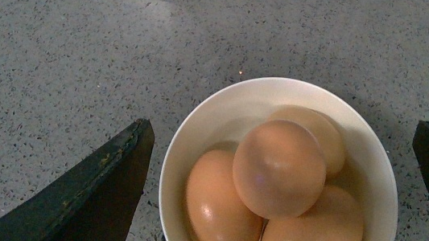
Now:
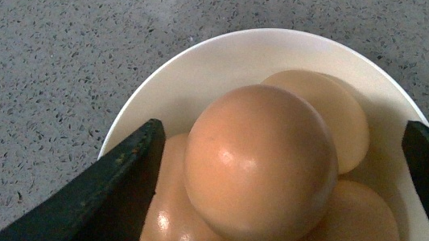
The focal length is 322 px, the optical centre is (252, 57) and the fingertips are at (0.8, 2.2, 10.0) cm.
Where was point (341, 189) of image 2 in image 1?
[327, 190]
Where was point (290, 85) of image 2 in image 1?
[295, 118]
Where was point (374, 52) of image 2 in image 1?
[350, 94]
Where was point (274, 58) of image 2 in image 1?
[280, 98]
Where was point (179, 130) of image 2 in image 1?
[207, 149]
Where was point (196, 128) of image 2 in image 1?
[243, 146]
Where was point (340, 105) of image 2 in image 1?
[327, 133]
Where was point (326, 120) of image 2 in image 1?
[319, 142]
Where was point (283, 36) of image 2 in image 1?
[287, 83]
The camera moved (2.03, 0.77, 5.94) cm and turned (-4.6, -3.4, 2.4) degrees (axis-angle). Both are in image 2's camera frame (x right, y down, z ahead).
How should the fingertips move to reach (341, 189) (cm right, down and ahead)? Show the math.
Match in image 1: (327, 190)
Lens distortion: small
Without the rotation = (327, 190) rotated by (4.6, 3.4, -2.4) degrees = (350, 159)
Shift in y = 159 - 189 = -30 px
Pixels from centre = 159 - 57 = 102 px
Depth = (focal length * move down - pixels from centre * move ahead) / shift = (322 * 0.77 - 102 * 5.94) / (-30) = (247.94 - 605.88) / (-30) = -357.94 / (-30) = 11.9 cm
Right of the camera = (x - centre x) * depth / focal length = (341 - 252) * 11.9 / 322 = 3.3 cm
Down from the camera = (y - centre y) * depth / focal length = (189 - 57) * 11.9 / 322 = 4.9 cm
From the fingertips = (right, down, depth) - fingertips = (3.3, 4.9, 11.9) - (0.8, 2.2, 10.0) = (2.5, 2.7, 1.9) cm
Is that point where the fingertips would close? no
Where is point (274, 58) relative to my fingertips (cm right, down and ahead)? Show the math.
Match in image 1: (280, 98)
Lens distortion: small
Without the rotation = (280, 98) rotated by (4.6, 3.4, -2.4) degrees = (300, 71)
Shift in x = 300 - 274 = 26 px
Pixels from centre = 300 - 252 = 48 px
Depth = (focal length * move right - pixels from centre * move ahead) / shift = (322 * 2.03 - 48 * 5.94) / 26 = (653.66 - 285.12) / 26 = 368.54 / 26 = 14.2 cm
Right of the camera = (x - centre x) * depth / focal length = (274 - 252) * 14.2 / 322 = 1.0 cm
Down from the camera = (y - centre y) * depth / focal length = (58 - 57) * 14.2 / 322 = 0.0 cm
From the fingertips = (right, down, depth) - fingertips = (1.0, 0.0, 14.2) - (0.8, 2.2, 10.0) = (0.2, -2.2, 4.2) cm
Is that point where the fingertips would close? no
